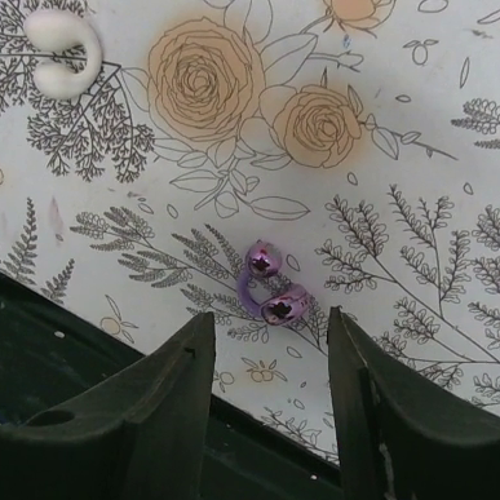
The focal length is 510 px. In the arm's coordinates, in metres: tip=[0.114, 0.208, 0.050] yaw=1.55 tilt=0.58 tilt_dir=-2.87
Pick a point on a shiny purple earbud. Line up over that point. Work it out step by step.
Shiny purple earbud: at (284, 308)
Going straight down, the gripper lands at: (292, 277)
Gap right in the picture: about -0.002 m
Gap up in the picture: about -0.010 m
Picture right, in the arm's axes = (cos(yaw), sin(yaw)) = (cos(1.55), sin(1.55)) = (0.021, 1.000)
Picture up, in the arm's axes = (-sin(yaw), cos(yaw)) = (-1.000, 0.021)
Move = gap right * picture right + gap up * picture up = -0.002 * (0.021, 1.000) + (-0.010) * (-1.000, 0.021) = (0.010, -0.002) m
New position = tip + move = (0.114, 0.208) + (0.010, -0.002) = (0.124, 0.206) m
Length of the move = sqrt(0.010^2 + (-0.002)^2) = 0.010 m
Lined up already (within 0.02 m)? 0.010 < 0.02, so yes
